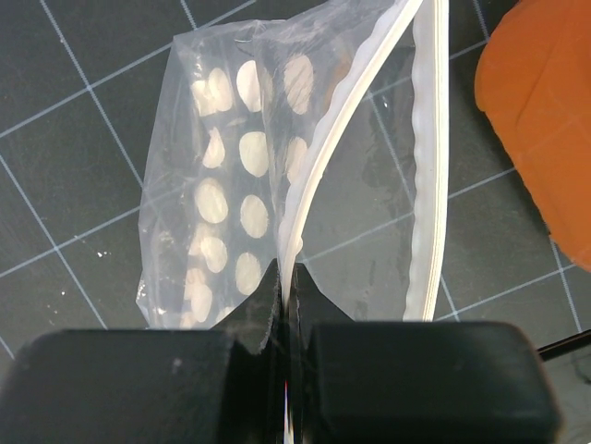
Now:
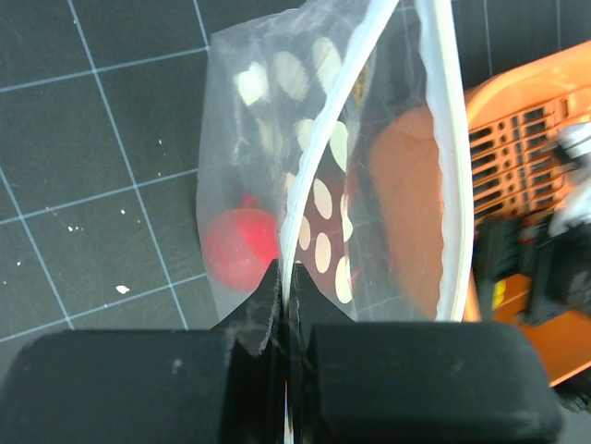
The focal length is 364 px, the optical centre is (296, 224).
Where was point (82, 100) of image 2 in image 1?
[84, 121]
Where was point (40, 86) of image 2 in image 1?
[45, 116]
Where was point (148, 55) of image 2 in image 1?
[136, 57]
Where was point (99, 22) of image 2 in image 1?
[83, 34]
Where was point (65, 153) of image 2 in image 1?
[79, 178]
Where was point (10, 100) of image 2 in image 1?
[24, 136]
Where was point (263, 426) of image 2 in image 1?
on the gripper
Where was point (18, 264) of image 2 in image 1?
[63, 293]
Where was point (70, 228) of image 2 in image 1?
[99, 254]
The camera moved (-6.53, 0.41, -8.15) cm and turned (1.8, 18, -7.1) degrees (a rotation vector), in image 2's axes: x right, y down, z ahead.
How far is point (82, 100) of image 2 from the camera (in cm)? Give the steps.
Match in image 1: (84, 121)
Lens distortion: small
With the camera's turn undone = (84, 121) rotated by (-1.8, -18, 7.1) degrees = (-87, 65)
Shift in x = -87 − 82 = -169 px
Pixels from centre = -87 − 296 = -383 px
Depth = (focal length × move right − pixels from centre × move ahead) ÷ shift = (364 × (-6.53) − (-383) × (-8.15)) ÷ (-169) = (-2376.92 − 3121.45) ÷ (-169) = -5498.37 ÷ (-169) = 32.5 cm
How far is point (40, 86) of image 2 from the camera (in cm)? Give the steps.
Match in image 1: (45, 116)
Lens distortion: small
With the camera's turn undone = (45, 116) rotated by (-1.8, -18, 7.1) degrees = (-151, 45)
Shift in x = -151 − 40 = -191 px
Pixels from centre = -151 − 296 = -447 px
Depth = (focal length × move right − pixels from centre × move ahead) ÷ shift = (364 × (-6.53) − (-447) × (-8.15)) ÷ (-191) = (-2376.92 − 3643.05) ÷ (-191) = -6019.97 ÷ (-191) = 31.5 cm
